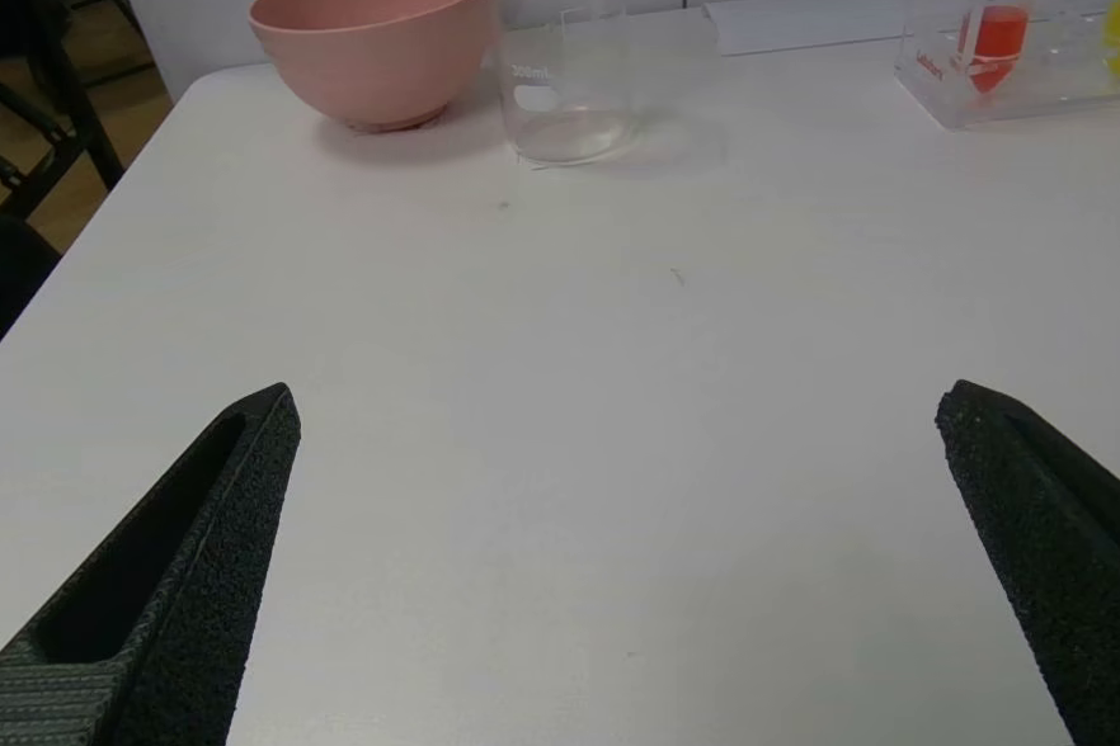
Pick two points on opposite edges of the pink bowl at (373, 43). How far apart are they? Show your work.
True size ≈ 12.3 cm
Opposite edges: (269, 56), (481, 56)
Size in pixels = 481 − 269 = 212 px
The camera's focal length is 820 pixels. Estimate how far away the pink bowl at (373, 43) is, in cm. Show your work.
Depth = focal length × true size ÷ size in pixels = 820 × 12.3 ÷ 212 = 47.6 cm
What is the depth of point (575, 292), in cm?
36.6
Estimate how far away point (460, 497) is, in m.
0.289
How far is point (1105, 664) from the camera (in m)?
0.083
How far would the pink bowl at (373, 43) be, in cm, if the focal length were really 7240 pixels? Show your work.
Depth = focal length × true size ÷ size in pixels = 7240 × 12.3 ÷ 212 = 420.1 cm
